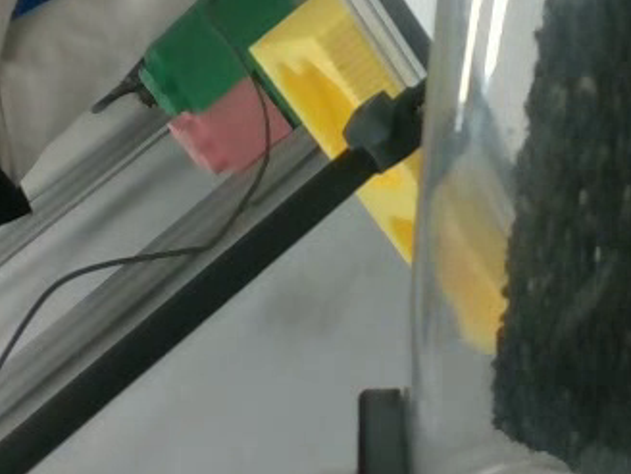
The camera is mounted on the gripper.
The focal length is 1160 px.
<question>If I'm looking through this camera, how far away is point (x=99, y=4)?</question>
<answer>About 73.8 in</answer>
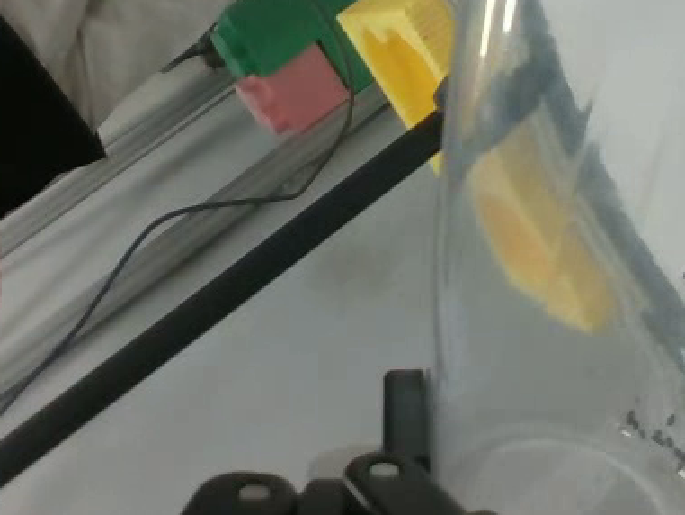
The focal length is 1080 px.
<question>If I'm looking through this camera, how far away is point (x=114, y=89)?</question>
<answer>About 74.3 in</answer>
